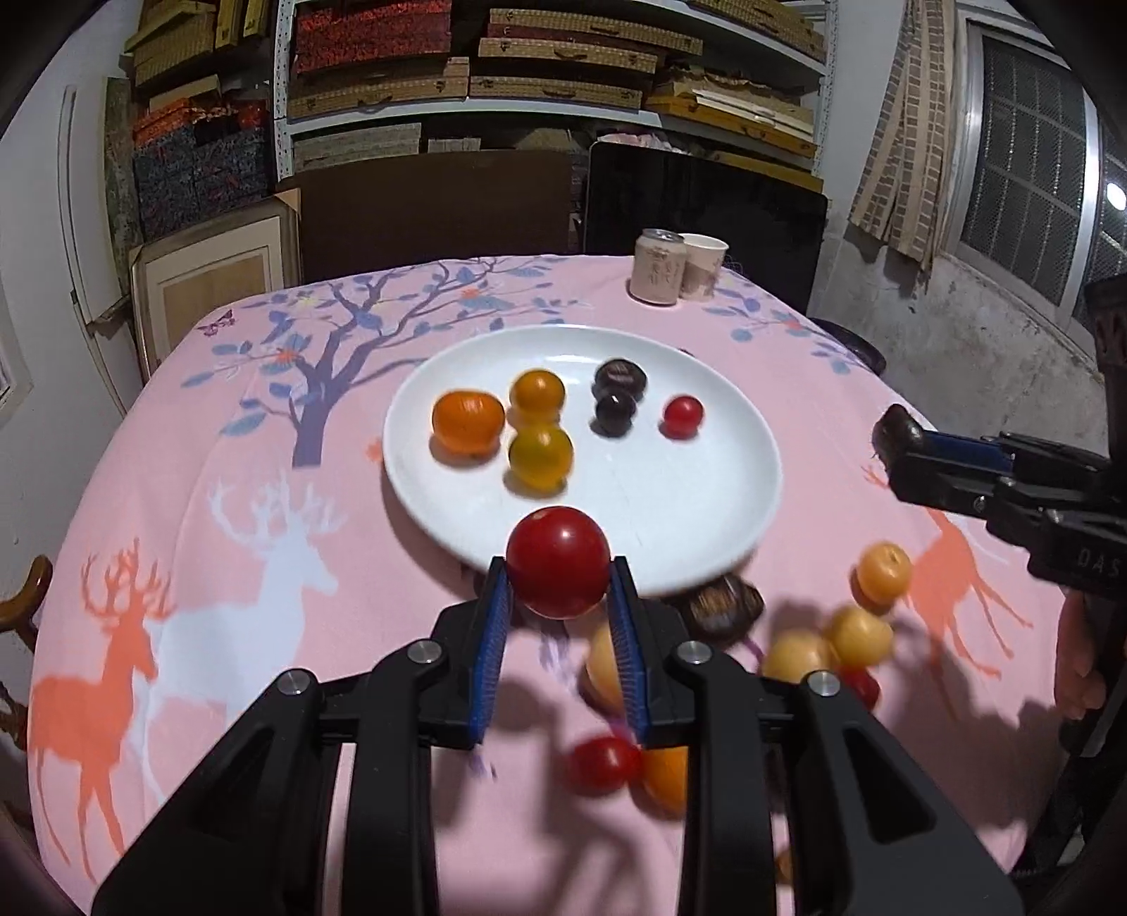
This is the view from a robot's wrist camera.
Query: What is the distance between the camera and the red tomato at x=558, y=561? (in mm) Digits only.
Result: 107
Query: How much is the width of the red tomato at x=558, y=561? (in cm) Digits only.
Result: 2.8
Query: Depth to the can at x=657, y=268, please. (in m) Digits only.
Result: 0.484
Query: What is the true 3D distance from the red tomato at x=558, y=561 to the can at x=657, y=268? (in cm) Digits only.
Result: 47.6
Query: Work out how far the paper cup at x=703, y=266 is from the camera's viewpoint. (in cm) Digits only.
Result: 50.5
